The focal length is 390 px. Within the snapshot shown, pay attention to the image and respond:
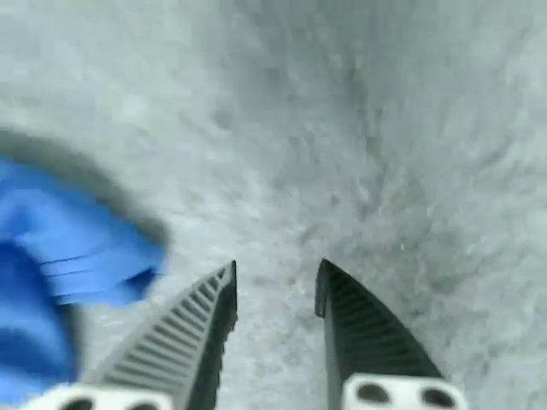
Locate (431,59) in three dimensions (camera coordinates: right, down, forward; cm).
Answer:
(6.8, -6.3, 16.6)

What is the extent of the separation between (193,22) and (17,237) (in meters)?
0.12

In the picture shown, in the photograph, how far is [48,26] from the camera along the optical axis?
0.16 meters

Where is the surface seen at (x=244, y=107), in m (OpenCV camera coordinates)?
(-0.012, -0.044, 0.172)

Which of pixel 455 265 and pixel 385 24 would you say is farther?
pixel 455 265

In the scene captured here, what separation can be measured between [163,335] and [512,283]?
0.649 feet

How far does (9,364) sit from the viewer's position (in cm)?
17.7

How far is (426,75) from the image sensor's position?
16.9 centimetres

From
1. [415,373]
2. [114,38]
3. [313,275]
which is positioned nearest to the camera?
[415,373]

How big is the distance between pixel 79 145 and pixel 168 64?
5.7 cm

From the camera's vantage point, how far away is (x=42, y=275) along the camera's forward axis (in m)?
0.19

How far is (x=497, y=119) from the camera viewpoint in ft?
0.58

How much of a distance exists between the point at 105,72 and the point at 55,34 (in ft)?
0.08

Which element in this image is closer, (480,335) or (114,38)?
(114,38)

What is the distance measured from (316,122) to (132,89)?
83 millimetres

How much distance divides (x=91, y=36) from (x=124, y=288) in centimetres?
10.9

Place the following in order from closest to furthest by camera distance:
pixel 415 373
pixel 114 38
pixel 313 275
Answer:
pixel 415 373
pixel 114 38
pixel 313 275

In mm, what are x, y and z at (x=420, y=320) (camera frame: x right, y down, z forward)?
(83, 65, 218)

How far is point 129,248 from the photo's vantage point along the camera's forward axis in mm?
174

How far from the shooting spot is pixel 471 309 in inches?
8.54

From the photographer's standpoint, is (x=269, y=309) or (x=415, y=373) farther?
(x=269, y=309)

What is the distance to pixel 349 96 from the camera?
0.563ft

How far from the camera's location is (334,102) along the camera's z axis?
0.17 meters
